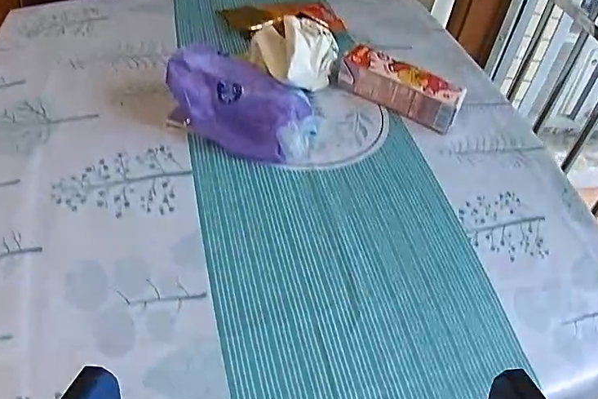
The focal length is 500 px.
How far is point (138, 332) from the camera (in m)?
0.339
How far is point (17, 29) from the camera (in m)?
0.575
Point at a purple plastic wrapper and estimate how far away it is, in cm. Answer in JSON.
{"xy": [262, 119], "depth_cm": 44.2}
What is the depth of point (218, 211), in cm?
42.0
